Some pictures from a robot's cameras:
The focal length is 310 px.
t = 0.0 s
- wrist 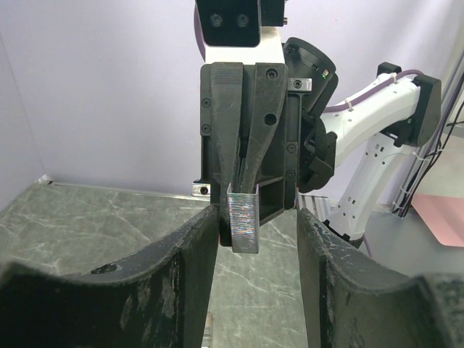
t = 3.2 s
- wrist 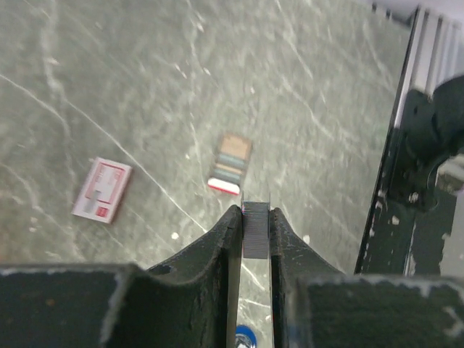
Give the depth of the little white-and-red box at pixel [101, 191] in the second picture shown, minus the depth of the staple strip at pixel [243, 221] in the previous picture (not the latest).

20 centimetres

